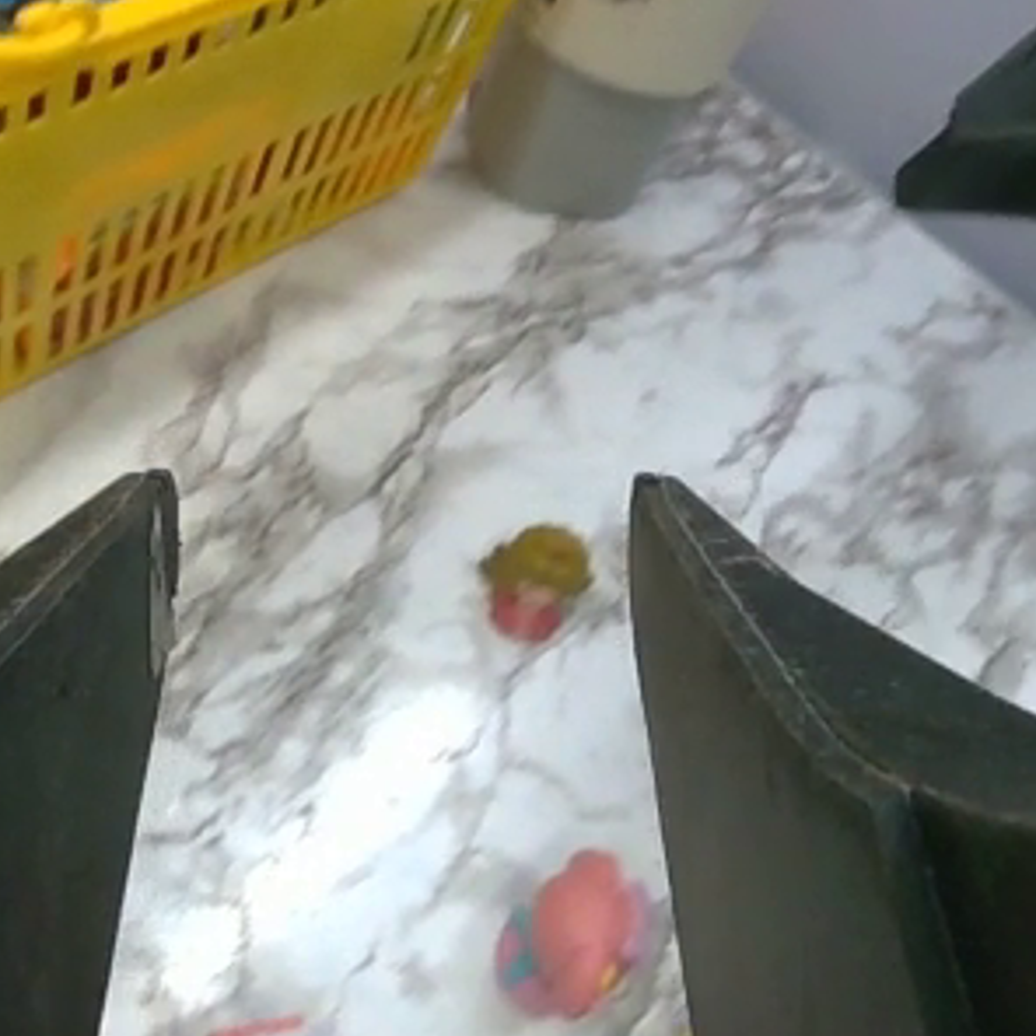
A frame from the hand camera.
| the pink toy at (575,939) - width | 4 cm |
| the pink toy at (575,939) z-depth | 48 cm |
